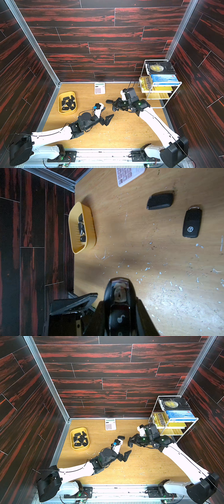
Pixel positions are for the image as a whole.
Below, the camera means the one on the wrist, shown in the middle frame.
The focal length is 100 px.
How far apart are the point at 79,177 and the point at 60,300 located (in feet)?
2.435

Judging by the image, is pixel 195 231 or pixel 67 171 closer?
pixel 195 231

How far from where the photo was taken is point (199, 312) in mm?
231

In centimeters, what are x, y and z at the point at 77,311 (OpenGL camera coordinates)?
(-6.3, -10.2, -18.8)

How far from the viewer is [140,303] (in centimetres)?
7.4

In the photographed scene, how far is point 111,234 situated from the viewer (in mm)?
441

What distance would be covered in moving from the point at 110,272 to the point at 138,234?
201mm

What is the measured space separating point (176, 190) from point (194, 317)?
314 millimetres

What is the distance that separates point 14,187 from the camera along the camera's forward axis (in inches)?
21.15

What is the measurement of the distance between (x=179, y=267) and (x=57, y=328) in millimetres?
293

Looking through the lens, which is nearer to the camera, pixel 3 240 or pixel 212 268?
pixel 212 268

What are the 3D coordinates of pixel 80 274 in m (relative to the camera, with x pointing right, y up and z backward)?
(-0.198, -0.136, -0.638)

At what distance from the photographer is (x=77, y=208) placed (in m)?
0.560

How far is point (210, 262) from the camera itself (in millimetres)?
215

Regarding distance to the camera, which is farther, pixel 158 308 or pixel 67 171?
pixel 67 171

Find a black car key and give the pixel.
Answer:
(119, 300)

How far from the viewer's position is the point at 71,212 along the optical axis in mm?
580

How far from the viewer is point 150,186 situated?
0.310m
